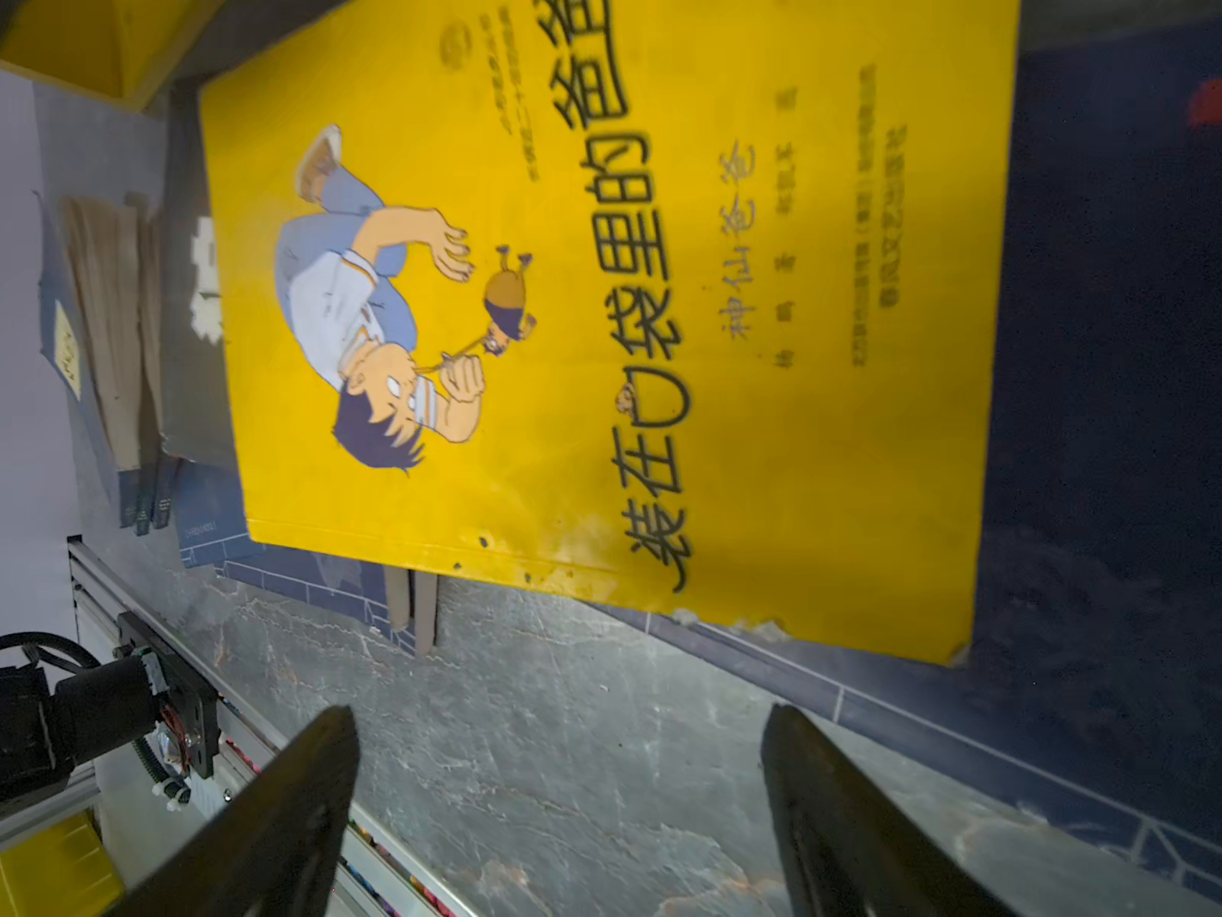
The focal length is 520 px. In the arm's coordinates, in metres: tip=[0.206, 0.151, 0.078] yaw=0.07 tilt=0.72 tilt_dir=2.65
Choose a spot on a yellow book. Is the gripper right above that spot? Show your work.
Yellow book: pixel (608, 246)
Going straight down, the gripper lands at: (680, 616)
Gap right in the image ≈ -0.006 m
Gap up in the image ≈ 0.088 m
Image right, in the arm's axes = (cos(yaw), sin(yaw)) = (cos(0.07), sin(0.07)) = (0.998, 0.070)
Image up, in the arm's axes = (-sin(yaw), cos(yaw)) = (-0.070, 0.998)
Move = gap right × image right + gap up × image up = -0.006 × (0.998, 0.070) + 0.088 × (-0.070, 0.998) = (-0.012, 0.087) m
New position = tip + move = (0.206, 0.151) + (-0.012, 0.087) = (0.194, 0.238) m
Distance to move = √((-0.012)² + 0.087²) = 0.088 m
Lined up (within 0.02 m)? 0.088 ≥ 0.02, so no
